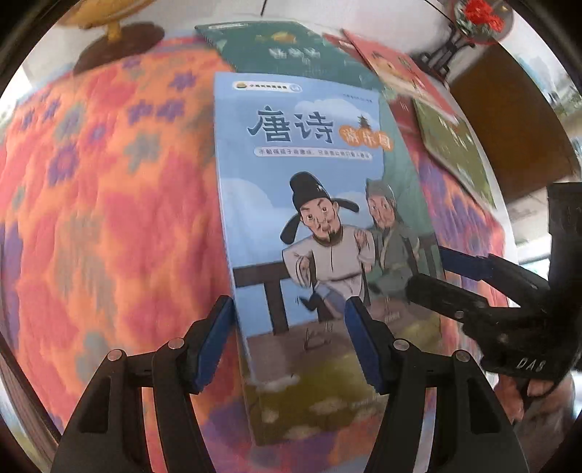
Prompt: So which is further, the surface at (397, 365) or the surface at (293, 362)?
A. the surface at (397, 365)
B. the surface at (293, 362)
Response: B.

Prompt: In the actual world, the surface at (189, 230) is how far from the surface at (199, 72)?
A. 29.4 centimeters
B. 15.3 centimeters
Response: B.

Prompt: Guess how far the surface at (282, 358) is from the lens.
A. 11.4 centimeters
B. 19.9 centimeters
Response: A.

Prompt: distance from the surface at (397, 365) to the surface at (206, 411)?
A. 15.8 centimeters
B. 34.2 centimeters
C. 23.2 centimeters
D. 10.7 centimeters
Response: D.

Prompt: depth of the surface at (356, 115)
A. 118.8 centimeters
B. 31.8 centimeters
C. 16.5 centimeters
D. 61.5 centimeters
Response: C.

